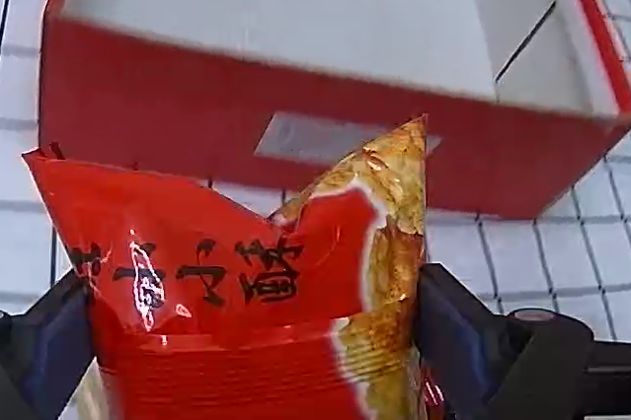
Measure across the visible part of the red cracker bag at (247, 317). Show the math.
Real size ≈ 5.8 cm
Edges: (92, 330), (414, 304)
Size in the image = √((414 - 92)² + (330 - 304)²) = 323 px
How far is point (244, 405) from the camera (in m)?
0.120
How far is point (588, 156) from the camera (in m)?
0.346
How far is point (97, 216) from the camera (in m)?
0.131
